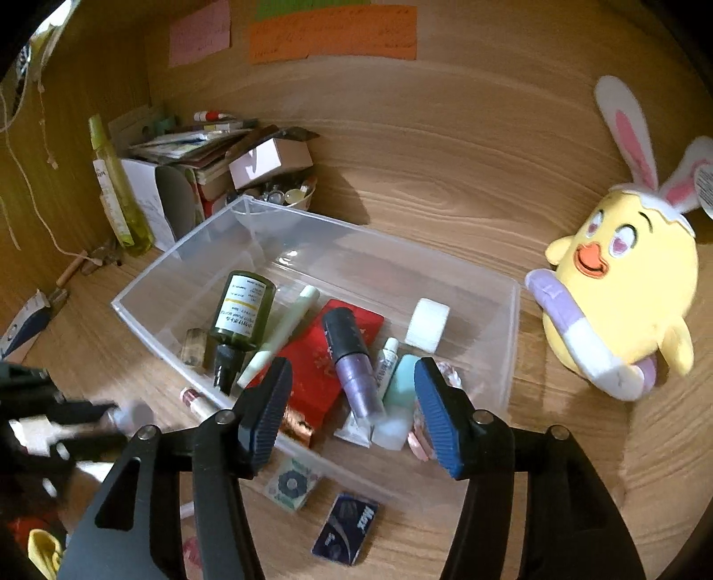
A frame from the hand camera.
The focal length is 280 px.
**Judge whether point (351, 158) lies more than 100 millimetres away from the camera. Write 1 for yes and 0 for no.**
1

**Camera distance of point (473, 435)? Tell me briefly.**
Measured from the camera, point (473, 435) is 67 millimetres away.

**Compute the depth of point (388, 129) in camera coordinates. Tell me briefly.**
Judging by eye, point (388, 129) is 255 millimetres from the camera.

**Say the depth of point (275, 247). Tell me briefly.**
The camera sees point (275, 247) at a depth of 271 millimetres.

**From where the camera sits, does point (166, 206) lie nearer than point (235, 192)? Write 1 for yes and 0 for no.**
1

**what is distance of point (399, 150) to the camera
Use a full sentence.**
Relative to the camera, point (399, 150) sits at a depth of 267 millimetres.

